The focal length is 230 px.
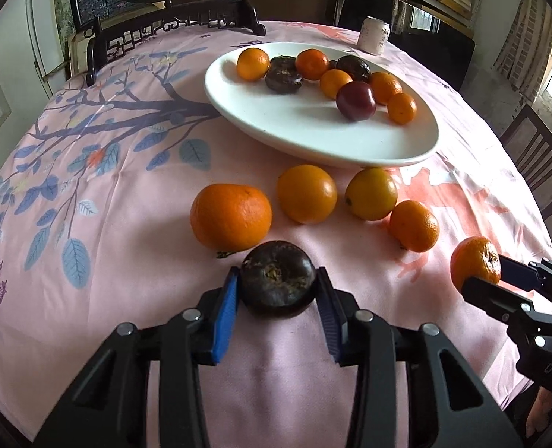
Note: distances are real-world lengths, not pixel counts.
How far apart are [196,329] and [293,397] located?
0.225ft

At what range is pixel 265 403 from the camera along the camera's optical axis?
93 millimetres

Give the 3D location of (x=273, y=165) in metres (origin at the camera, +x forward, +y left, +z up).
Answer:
(0.170, 0.002, 0.045)

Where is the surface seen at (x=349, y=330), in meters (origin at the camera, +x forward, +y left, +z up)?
(0.075, -0.027, -0.040)

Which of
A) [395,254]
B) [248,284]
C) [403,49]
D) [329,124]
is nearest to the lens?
[248,284]

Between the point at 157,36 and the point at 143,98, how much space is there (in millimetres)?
376

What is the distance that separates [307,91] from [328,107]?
0.036 m

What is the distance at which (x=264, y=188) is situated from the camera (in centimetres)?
15.8

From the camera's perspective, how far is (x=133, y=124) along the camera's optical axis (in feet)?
0.625

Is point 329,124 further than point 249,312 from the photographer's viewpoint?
Yes

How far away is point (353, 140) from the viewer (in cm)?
18.9

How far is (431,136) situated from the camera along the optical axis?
0.176 metres

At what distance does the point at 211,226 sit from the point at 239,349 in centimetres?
6.7

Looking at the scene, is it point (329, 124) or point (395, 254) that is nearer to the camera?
point (395, 254)

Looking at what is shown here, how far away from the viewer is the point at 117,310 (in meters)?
0.108

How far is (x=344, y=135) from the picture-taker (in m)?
0.191

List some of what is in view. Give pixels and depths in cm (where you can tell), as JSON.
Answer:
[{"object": "white plate", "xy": [314, 141]}, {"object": "dark flat fruit", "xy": [277, 283], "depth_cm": 10.8}]

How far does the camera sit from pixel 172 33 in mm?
381
